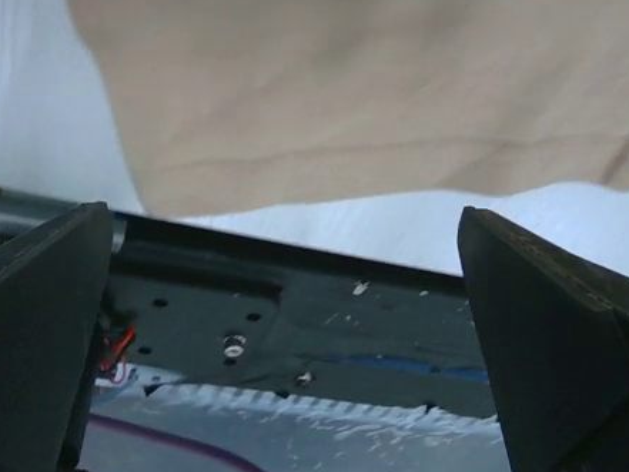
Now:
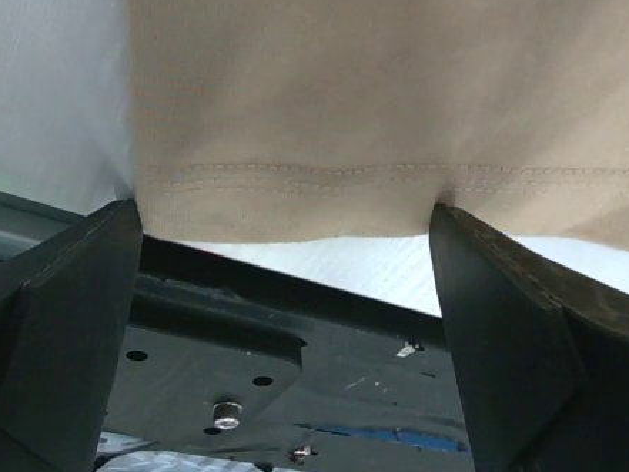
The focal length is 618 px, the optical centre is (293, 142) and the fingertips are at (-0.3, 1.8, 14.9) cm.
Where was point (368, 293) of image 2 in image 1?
[320, 247]
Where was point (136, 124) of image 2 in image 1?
[122, 145]
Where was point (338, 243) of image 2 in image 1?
[279, 209]
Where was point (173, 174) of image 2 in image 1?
[154, 174]
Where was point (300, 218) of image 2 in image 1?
[246, 195]
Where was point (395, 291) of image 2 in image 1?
[340, 244]
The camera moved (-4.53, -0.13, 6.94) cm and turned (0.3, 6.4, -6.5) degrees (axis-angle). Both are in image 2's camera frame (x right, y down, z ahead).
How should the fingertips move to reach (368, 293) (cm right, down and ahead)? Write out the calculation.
Match in image 1: (320, 247)
Lens distortion: small
With the camera's turn undone = (320, 247) rotated by (-0.3, -6.4, 6.5) degrees = (239, 249)
Disparity in x = 239 - 368 = -129 px
Pixels from centre = 239 - 293 = -54 px
Depth = (focal length * move right - pixels from centre * move ahead) / disparity = (618 * (-4.53) - (-54) * 6.94) / (-129) = (-2799.54 - (-374.76)) / (-129) = -2424.78 / (-129) = 18.8 cm
Right of the camera = (x - centre x) * depth / focal length = (368 - 293) * 18.8 / 618 = 2.3 cm
Down from the camera = (y - centre y) * depth / focal length = (293 - 142) * 18.8 / 618 = 4.6 cm
From the fingertips = (right, down, depth) - fingertips = (2.3, 4.6, 18.8) - (-0.3, 1.8, 14.9) = (2.6, 2.8, 3.9) cm
Would the fingertips close on that exact spot? no
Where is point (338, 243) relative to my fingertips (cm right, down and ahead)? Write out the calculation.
Match in image 1: (279, 209)
Lens distortion: small
With the camera's turn undone = (279, 209) rotated by (-0.3, -6.4, 6.5) degrees = (202, 207)
Disparity in x = 202 - 338 = -136 px
Pixels from centre = 202 - 293 = -91 px
Depth = (focal length * move right - pixels from centre * move ahead) / disparity = (618 * (-4.53) - (-91) * 6.94) / (-136) = (-2799.54 - (-631.54)) / (-136) = -2168 / (-136) = 15.9 cm
Right of the camera = (x - centre x) * depth / focal length = (338 - 293) * 15.9 / 618 = 1.2 cm
Down from the camera = (y - centre y) * depth / focal length = (243 - 142) * 15.9 / 618 = 2.6 cm
From the fingertips = (right, down, depth) - fingertips = (1.2, 2.6, 15.9) - (-0.3, 1.8, 14.9) = (1.5, 0.8, 1.0) cm
Would the fingertips close on that exact spot? maybe
